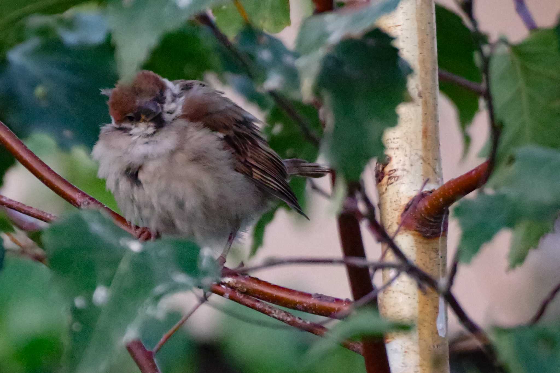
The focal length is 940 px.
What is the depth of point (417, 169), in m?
0.383
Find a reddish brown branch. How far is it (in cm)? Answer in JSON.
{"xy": [278, 314], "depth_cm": 38.0}
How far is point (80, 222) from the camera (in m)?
0.310
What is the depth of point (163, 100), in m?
0.526
